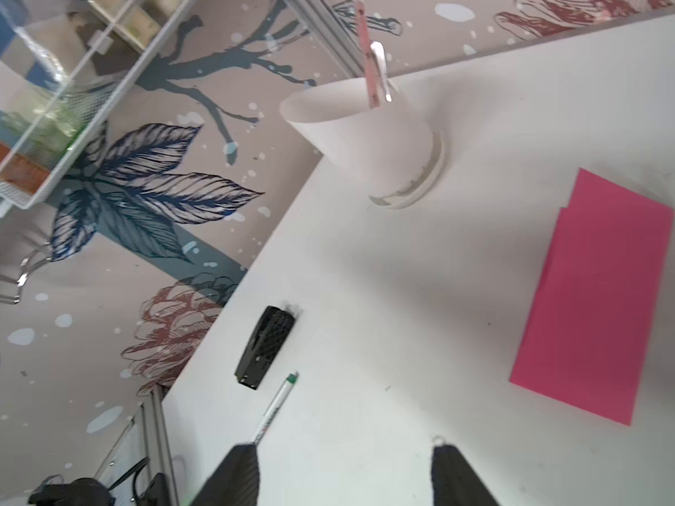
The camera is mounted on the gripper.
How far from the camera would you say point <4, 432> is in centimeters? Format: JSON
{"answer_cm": 66.5}

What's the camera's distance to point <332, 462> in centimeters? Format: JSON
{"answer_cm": 36.6}

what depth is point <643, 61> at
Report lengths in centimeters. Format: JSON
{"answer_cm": 34.6}

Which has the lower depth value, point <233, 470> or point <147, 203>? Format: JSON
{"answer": "point <233, 470>"}

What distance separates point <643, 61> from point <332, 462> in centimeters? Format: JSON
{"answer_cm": 45.7}

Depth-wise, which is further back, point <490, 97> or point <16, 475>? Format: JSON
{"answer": "point <16, 475>"}

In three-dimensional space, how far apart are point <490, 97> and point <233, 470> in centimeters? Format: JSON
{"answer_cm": 50.0}

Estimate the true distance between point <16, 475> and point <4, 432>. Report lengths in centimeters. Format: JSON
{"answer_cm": 8.5}

